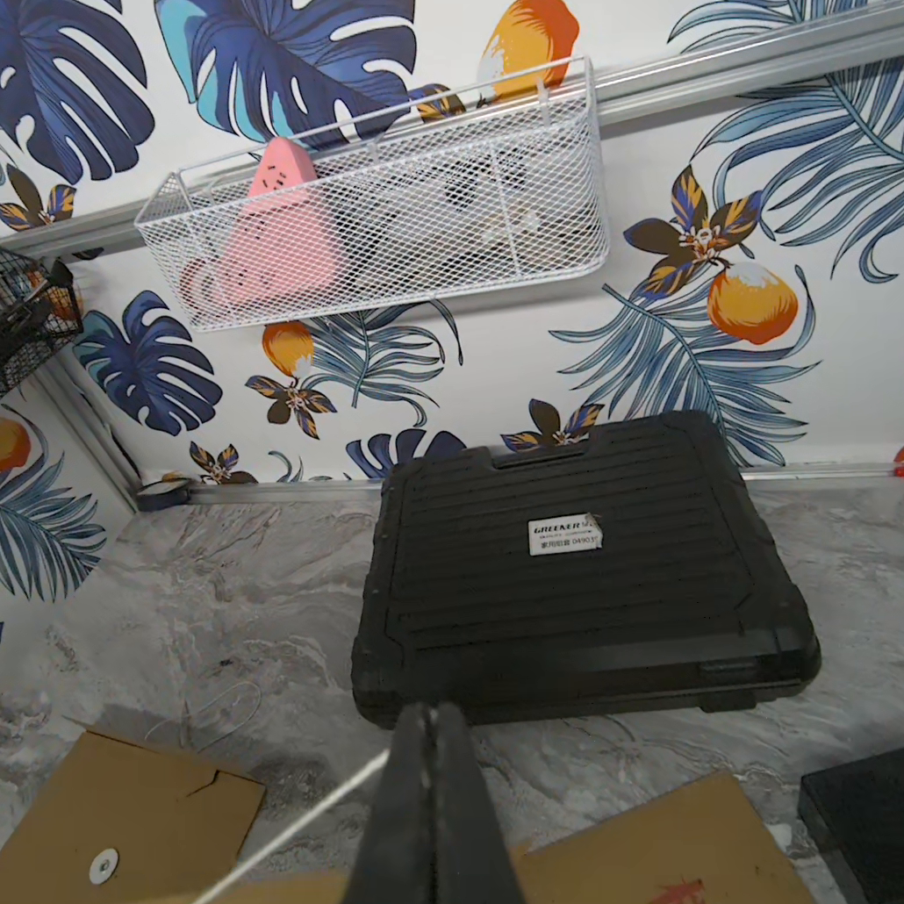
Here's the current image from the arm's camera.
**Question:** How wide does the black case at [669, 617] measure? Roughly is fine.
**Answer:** around 258 millimetres

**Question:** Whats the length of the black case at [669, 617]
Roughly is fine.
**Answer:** around 365 millimetres

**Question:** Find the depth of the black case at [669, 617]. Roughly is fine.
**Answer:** around 466 millimetres

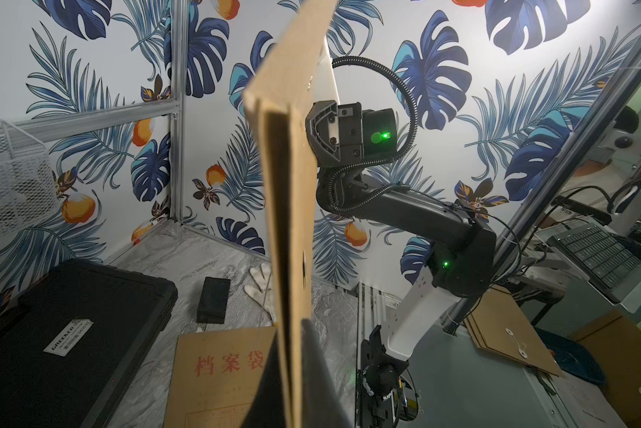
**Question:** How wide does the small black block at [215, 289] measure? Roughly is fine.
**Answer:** around 69 millimetres

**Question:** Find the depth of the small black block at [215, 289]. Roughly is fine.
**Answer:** around 681 millimetres

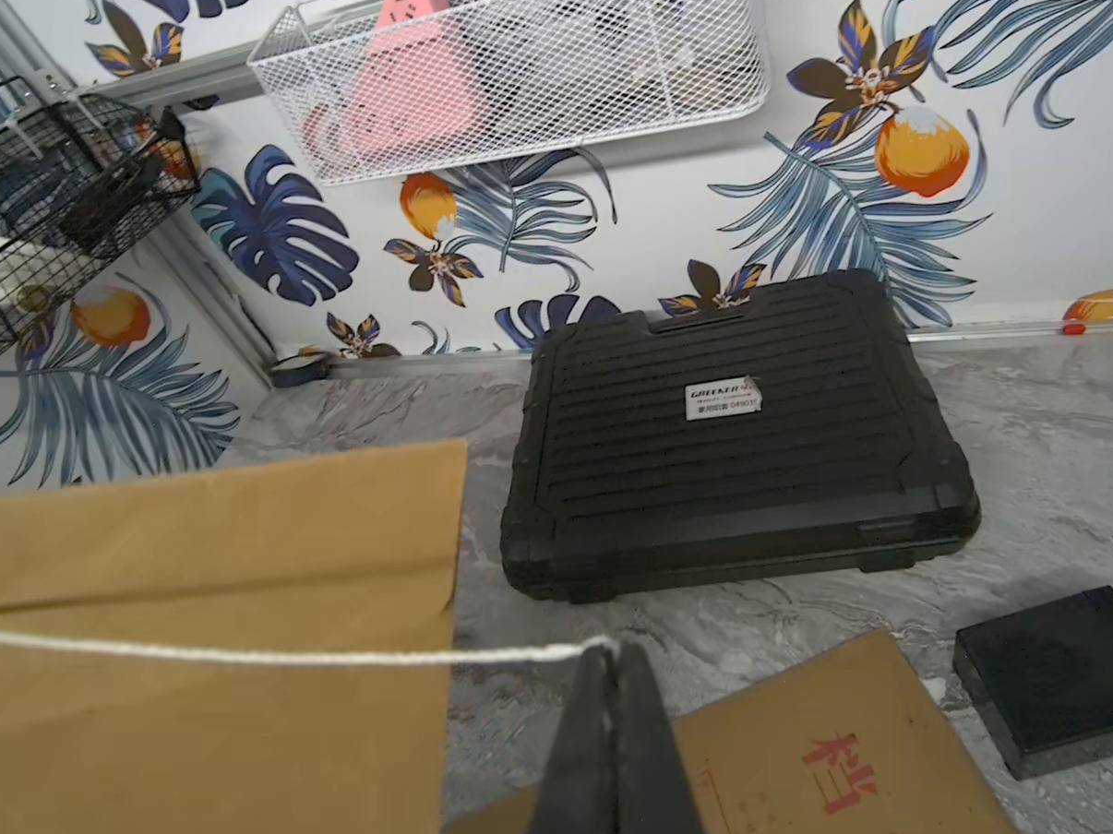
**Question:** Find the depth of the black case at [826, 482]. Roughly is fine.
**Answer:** around 474 millimetres

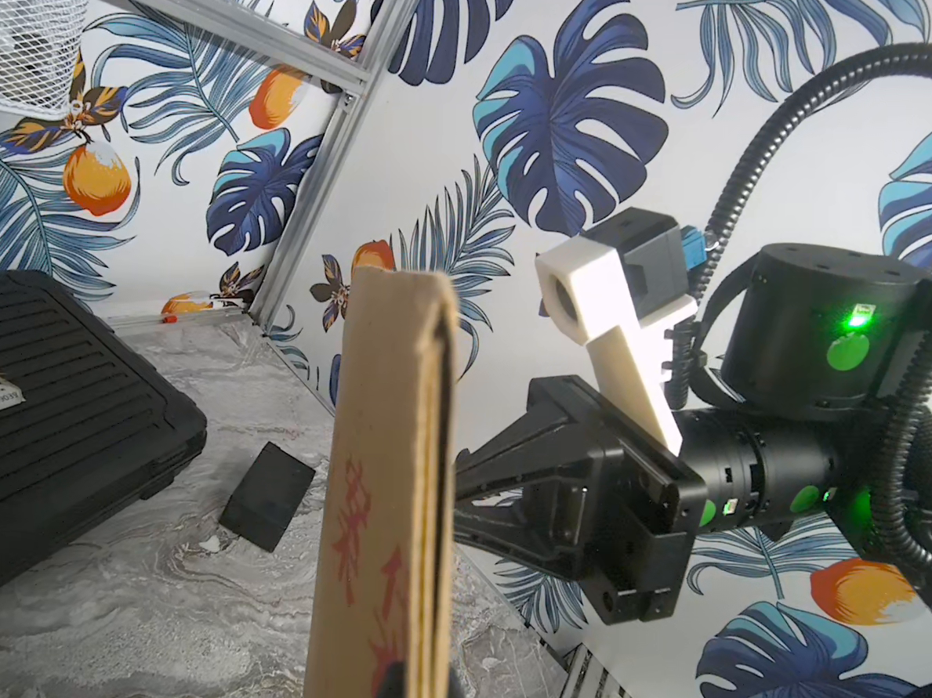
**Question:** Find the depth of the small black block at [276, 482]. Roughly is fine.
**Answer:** around 620 millimetres

